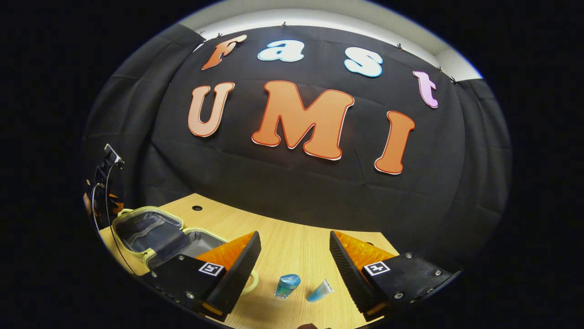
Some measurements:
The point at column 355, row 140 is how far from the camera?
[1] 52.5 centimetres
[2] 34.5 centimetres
[1] 52.5 centimetres
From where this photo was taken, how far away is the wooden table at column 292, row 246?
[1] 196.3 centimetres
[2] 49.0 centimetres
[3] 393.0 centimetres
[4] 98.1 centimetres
[2] 49.0 centimetres
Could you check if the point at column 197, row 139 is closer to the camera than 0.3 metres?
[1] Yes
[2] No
[2] No
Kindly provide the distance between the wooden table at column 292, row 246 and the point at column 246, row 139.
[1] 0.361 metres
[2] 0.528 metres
[2] 0.528 metres
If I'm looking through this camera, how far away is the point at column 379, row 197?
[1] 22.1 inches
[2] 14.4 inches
[1] 22.1 inches
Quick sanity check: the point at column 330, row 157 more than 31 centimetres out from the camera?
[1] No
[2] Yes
[2] Yes
